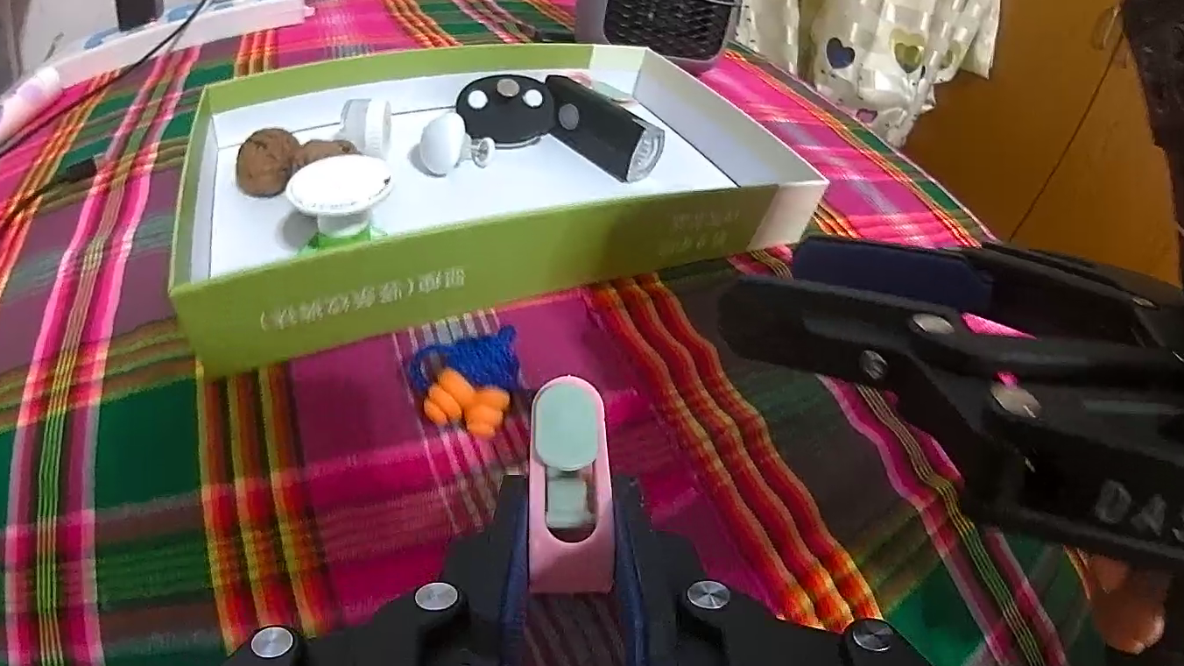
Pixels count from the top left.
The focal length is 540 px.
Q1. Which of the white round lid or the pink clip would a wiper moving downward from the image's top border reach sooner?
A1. the white round lid

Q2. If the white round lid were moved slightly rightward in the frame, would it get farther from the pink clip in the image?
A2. no

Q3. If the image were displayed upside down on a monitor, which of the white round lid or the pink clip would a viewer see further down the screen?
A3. the white round lid

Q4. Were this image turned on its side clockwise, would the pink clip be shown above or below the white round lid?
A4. below

